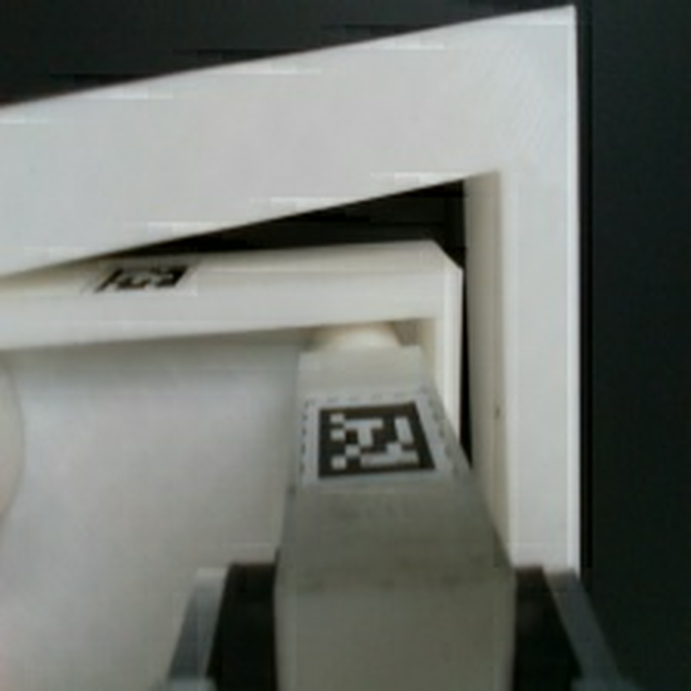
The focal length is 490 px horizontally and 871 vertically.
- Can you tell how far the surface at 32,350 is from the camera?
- around 13.7 cm
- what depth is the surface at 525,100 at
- around 11.9 cm
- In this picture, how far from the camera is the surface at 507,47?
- around 11.7 cm
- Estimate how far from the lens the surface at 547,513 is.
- around 13.5 cm
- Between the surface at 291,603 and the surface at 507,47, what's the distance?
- around 9.2 cm
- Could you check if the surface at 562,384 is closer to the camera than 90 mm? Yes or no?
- no
